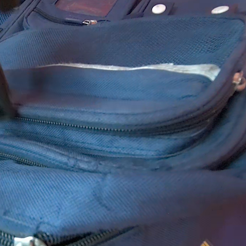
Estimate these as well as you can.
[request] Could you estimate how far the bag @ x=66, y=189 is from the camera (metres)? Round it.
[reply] Depth: 0.09 m.
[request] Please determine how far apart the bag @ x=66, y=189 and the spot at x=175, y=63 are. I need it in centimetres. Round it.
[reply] approx 12 cm
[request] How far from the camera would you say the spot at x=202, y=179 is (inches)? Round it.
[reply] Maybe 5 in.
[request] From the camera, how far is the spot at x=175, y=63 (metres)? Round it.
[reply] It's roughly 0.18 m from the lens.
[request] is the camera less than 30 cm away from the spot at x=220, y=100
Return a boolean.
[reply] true
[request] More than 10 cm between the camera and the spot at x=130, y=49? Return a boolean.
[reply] true
